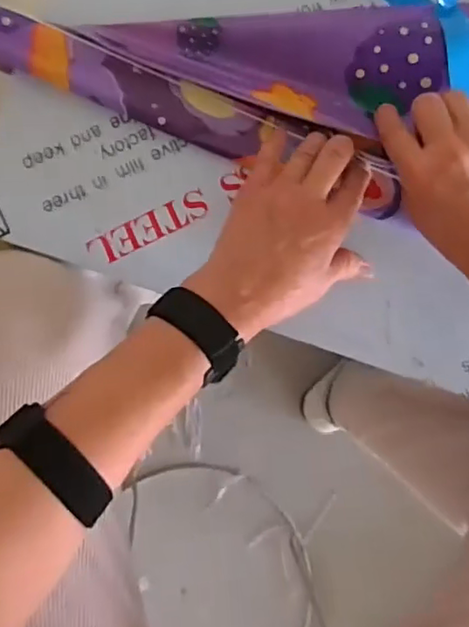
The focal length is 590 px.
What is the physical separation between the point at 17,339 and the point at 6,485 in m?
0.127

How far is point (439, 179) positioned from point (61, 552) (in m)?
0.308

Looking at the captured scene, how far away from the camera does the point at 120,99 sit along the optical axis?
1.391 feet

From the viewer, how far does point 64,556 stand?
0.327m

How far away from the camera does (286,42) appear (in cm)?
43.0

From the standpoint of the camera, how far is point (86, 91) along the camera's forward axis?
42.1cm

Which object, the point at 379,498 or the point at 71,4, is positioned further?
the point at 379,498

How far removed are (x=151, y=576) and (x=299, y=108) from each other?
0.731 metres

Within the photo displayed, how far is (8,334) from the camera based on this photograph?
40.8 cm

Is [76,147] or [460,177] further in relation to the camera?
[76,147]

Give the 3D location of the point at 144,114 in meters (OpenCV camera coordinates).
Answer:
(-0.070, -0.154, 0.431)

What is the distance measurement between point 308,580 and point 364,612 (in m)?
0.083

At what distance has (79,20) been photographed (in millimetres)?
438

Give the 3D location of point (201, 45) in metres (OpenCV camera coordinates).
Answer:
(-0.027, -0.212, 0.430)

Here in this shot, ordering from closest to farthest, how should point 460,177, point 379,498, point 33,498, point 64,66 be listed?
point 33,498 → point 460,177 → point 64,66 → point 379,498

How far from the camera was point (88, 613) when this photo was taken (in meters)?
0.418

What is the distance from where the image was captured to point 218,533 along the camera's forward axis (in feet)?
3.044

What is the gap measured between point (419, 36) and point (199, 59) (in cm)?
17.3

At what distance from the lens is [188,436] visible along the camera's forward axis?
35.98 inches

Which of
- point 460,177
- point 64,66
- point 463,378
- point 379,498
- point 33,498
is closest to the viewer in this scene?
point 33,498

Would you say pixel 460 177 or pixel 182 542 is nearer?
pixel 460 177

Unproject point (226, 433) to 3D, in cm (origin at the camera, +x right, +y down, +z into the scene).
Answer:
(-1.2, 17.2, 96.0)

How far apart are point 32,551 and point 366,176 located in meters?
0.321
